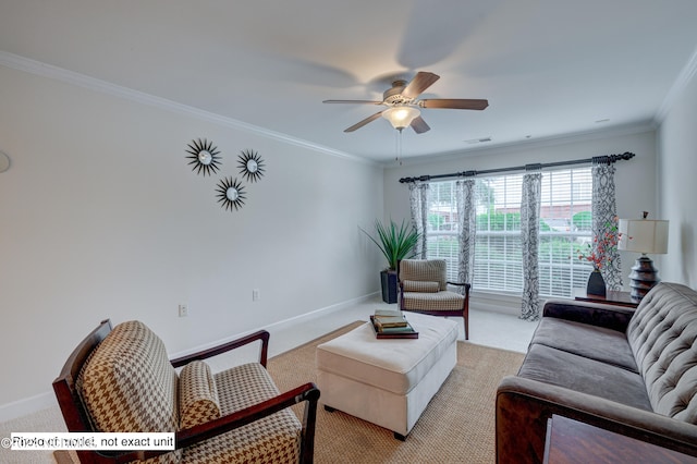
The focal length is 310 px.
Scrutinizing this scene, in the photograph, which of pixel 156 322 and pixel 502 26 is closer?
pixel 502 26

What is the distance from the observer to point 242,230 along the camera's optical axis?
352 cm

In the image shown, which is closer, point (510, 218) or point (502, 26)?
point (502, 26)

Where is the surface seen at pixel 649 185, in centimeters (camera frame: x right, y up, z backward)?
(354, 54, -361)

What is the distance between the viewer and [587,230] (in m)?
4.02

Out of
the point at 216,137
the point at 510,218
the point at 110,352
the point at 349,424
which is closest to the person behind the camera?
the point at 110,352

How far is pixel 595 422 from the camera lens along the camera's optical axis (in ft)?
3.50

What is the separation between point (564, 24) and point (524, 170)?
2.89 metres

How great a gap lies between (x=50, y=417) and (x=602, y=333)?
3.97 meters

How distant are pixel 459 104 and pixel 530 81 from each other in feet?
2.54

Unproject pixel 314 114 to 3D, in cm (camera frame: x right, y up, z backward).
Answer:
(-35, 121, -316)

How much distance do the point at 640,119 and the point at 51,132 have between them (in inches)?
220

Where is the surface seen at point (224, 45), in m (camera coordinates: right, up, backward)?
(-0.79, 1.19, -1.96)

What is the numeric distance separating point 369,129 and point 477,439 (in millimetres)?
3106

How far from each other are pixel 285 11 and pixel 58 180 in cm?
212

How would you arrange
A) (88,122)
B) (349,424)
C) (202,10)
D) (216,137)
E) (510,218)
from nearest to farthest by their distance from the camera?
(202,10)
(349,424)
(88,122)
(216,137)
(510,218)

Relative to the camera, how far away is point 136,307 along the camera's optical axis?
270 cm

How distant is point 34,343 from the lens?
2207mm

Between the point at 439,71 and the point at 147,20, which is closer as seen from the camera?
the point at 147,20

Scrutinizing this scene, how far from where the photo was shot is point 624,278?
3750 millimetres

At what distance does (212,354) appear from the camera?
67.4 inches

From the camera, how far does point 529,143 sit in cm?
431

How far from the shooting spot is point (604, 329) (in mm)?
2342
